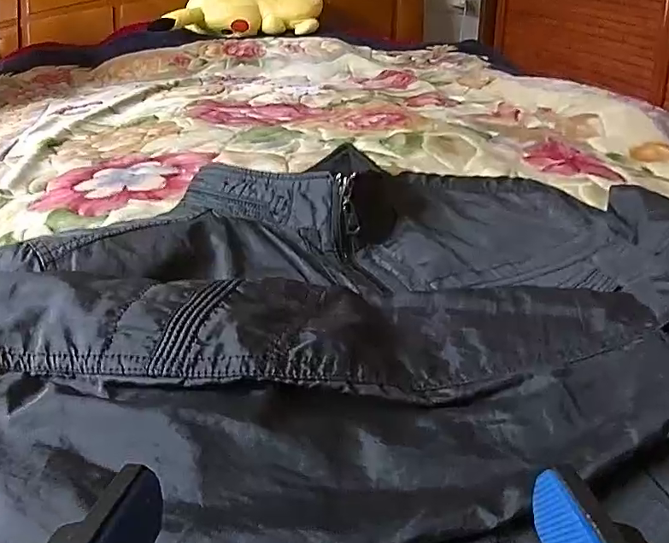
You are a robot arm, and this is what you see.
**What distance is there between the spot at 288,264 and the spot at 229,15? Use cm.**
That's roughly 125.4 cm.

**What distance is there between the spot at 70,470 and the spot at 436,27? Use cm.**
That's roughly 195.8 cm.

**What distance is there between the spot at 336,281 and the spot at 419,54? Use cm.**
That's roughly 130.6 cm.

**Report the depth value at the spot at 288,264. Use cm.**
About 34.3 cm.

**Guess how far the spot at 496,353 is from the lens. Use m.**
Approximately 0.256 m.

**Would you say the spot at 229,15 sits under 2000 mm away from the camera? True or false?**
true

